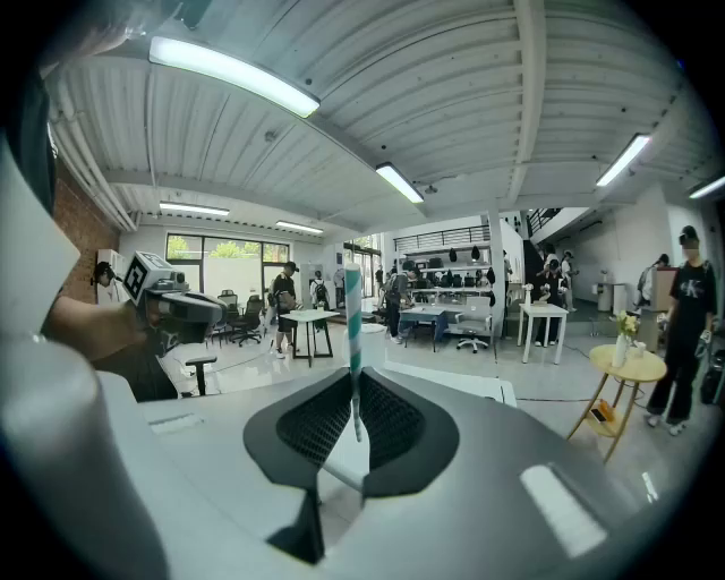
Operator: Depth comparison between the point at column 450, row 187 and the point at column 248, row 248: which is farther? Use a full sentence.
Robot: In terms of distance to the camera, between the point at column 450, row 187 and the point at column 248, row 248 the larger belongs to the point at column 248, row 248.
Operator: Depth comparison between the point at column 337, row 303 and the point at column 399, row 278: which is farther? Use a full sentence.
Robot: In terms of distance to the camera, between the point at column 337, row 303 and the point at column 399, row 278 the larger belongs to the point at column 337, row 303.
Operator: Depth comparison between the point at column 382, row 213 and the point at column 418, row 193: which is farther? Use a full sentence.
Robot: In terms of distance to the camera, between the point at column 382, row 213 and the point at column 418, row 193 the larger belongs to the point at column 382, row 213.
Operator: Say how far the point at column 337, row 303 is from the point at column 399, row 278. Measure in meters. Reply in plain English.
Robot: Straight-line distance, the point at column 337, row 303 to the point at column 399, row 278: 3.39 m.
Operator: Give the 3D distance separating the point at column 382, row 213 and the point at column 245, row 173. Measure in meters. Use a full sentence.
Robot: From the point at column 382, row 213 to the point at column 245, row 173 it is 3.07 m.
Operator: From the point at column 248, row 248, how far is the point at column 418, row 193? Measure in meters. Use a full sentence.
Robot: From the point at column 248, row 248 to the point at column 418, row 193 it is 4.88 m.
